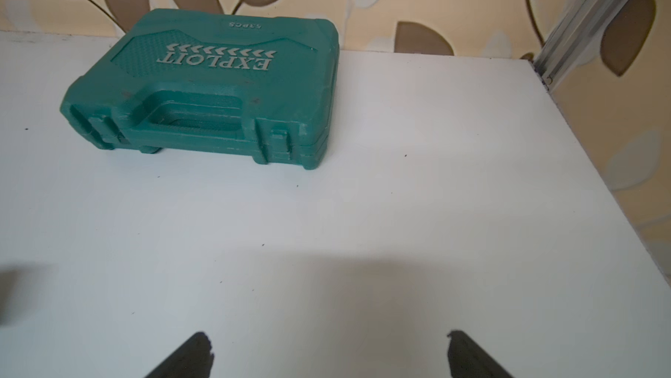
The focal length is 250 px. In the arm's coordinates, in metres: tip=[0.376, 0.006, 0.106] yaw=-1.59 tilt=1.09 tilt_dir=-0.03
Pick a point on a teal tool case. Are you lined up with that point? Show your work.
Teal tool case: pixel (211, 92)
Where the gripper would land if it went straight down: (319, 373)
Gap right in the image ≈ -0.108 m
Gap up in the image ≈ 0.210 m
Image right, in the arm's axes = (cos(yaw), sin(yaw)) = (cos(-1.59), sin(-1.59)) = (-0.019, -1.000)
Image up, in the arm's axes = (-sin(yaw), cos(yaw)) = (1.000, -0.019)
Move = gap right × image right + gap up × image up = -0.108 × (-0.019, -1.000) + 0.210 × (1.000, -0.019) = (0.212, 0.104) m
New position = tip + move = (0.376, 0.006) + (0.212, 0.104) = (0.588, 0.110) m
Distance to move = √(0.212² + 0.104²) = 0.236 m
Lined up (within 0.02 m)? 0.236 ≥ 0.02, so no
